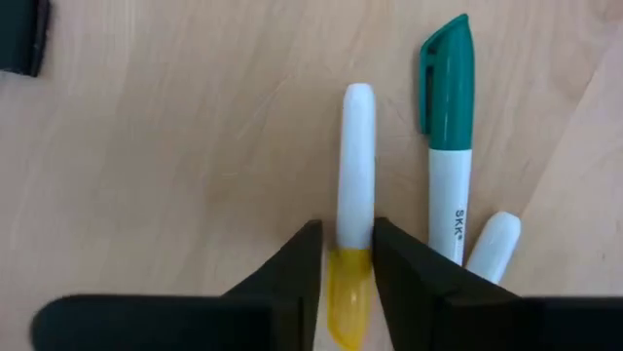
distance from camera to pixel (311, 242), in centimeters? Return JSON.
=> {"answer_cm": 8}
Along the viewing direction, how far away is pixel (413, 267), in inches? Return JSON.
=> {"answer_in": 3}
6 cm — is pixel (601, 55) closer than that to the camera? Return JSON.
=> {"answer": false}
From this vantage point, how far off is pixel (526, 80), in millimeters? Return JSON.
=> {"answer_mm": 80}
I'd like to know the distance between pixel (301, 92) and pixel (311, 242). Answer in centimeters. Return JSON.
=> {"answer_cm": 4}
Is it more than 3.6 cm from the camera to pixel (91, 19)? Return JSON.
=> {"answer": true}
